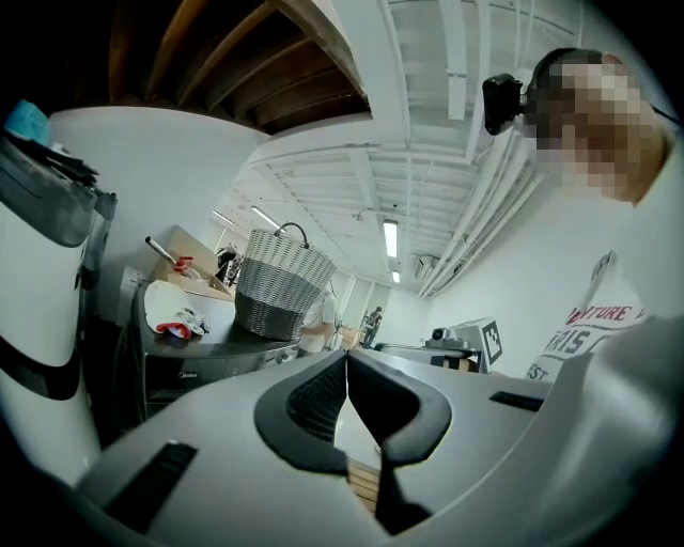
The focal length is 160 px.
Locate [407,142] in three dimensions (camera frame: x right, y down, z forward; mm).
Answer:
(509, -1016, 1009)

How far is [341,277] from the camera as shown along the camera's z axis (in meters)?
5.30

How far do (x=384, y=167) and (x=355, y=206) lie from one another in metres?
1.00

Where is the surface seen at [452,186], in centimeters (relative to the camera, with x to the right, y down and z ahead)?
(118.9, -92.9, 142.4)

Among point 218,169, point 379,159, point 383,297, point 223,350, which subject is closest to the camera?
point 223,350

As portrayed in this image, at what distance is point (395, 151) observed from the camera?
1.08 m

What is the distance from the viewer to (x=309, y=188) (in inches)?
98.73

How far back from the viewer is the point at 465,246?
1759 mm

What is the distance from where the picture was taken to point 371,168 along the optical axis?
5.474 ft

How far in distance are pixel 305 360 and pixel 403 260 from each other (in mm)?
4052

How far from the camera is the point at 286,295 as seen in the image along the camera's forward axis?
2.047 feet

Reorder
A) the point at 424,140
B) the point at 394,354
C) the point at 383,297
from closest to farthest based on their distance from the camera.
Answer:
the point at 394,354, the point at 424,140, the point at 383,297

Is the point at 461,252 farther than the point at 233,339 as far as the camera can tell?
Yes

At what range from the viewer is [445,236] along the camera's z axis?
2334 millimetres

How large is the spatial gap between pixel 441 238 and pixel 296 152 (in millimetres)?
2481

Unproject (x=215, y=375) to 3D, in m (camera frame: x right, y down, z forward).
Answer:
(-0.332, 0.271, 0.312)

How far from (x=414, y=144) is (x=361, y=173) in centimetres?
70.0

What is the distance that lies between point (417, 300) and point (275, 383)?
196.60 inches

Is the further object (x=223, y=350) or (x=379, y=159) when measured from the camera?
(x=379, y=159)

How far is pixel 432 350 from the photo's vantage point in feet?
0.52

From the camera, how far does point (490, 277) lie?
1.50 m

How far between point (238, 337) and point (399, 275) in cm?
454.1

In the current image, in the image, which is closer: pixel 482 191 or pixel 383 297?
pixel 482 191
